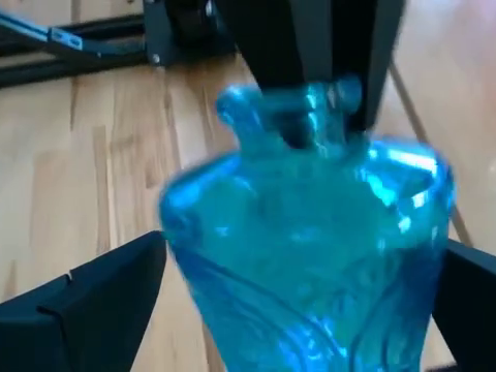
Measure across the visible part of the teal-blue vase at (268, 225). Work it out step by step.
Real size ≈ 5.7 cm
Edge pixels: (162, 225), (446, 225)
Size in the image = 446 − 162 = 284 px
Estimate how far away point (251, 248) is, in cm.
5.7
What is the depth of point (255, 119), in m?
0.07
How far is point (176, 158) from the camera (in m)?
0.40
